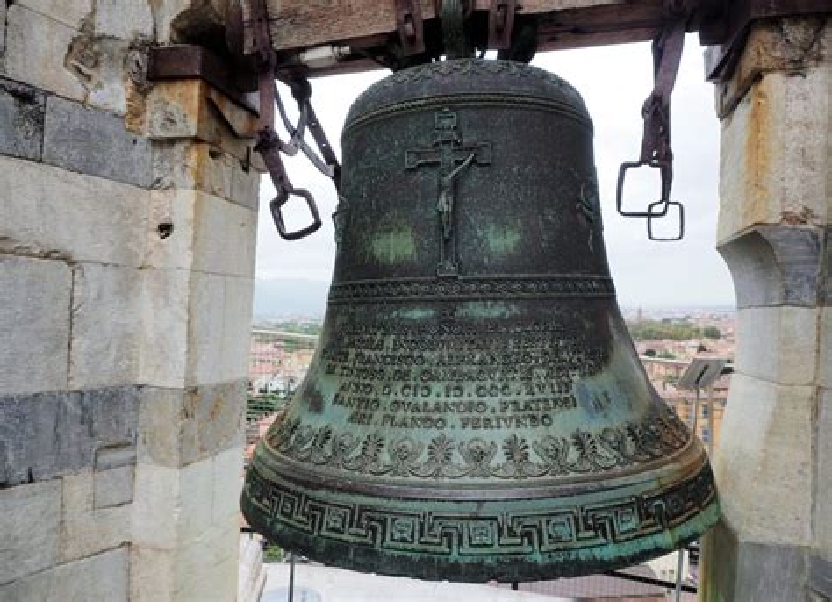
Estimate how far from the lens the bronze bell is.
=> 1.97 meters.
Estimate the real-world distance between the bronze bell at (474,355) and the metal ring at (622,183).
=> 0.67 meters.
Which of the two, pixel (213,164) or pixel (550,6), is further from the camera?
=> Pixel (213,164).
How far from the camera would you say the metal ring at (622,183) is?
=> 2.28 meters.
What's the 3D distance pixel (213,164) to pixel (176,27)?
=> 0.49 meters.
